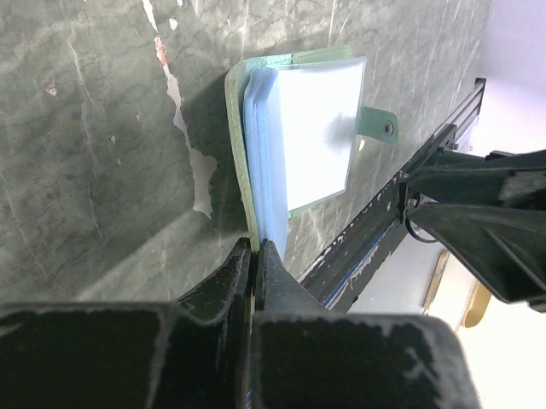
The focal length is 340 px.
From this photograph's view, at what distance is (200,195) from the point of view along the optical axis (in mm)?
169

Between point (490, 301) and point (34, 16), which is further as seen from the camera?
point (490, 301)

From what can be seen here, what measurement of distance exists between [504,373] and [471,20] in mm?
1010

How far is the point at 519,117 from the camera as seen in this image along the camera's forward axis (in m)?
0.620

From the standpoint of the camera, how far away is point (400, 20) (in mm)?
289

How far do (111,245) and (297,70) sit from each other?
128 mm

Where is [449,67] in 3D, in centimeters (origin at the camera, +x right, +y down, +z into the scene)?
(23.4, -18.4, 43.6)

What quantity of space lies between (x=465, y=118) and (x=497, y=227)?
509mm

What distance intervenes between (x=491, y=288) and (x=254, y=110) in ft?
0.549

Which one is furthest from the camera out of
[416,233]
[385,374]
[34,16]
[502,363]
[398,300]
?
[502,363]

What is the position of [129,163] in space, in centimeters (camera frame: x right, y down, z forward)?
(-5.8, -1.8, 13.5)

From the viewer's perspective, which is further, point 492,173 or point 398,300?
point 398,300

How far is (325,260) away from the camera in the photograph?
0.304 metres

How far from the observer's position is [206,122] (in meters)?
0.159

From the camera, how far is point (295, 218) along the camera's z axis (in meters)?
0.244

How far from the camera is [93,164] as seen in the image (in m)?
0.125

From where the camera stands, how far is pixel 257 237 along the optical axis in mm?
142

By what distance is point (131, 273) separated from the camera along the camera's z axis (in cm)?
15.1

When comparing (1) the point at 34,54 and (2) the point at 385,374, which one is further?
(1) the point at 34,54

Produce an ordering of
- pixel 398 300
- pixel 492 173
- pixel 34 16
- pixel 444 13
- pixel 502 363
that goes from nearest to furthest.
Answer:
pixel 34 16, pixel 492 173, pixel 444 13, pixel 398 300, pixel 502 363

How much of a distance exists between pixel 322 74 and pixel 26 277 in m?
0.172

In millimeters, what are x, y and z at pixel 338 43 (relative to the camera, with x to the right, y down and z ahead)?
(45, -111, 225)

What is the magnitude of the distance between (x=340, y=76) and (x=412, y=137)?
23.2cm
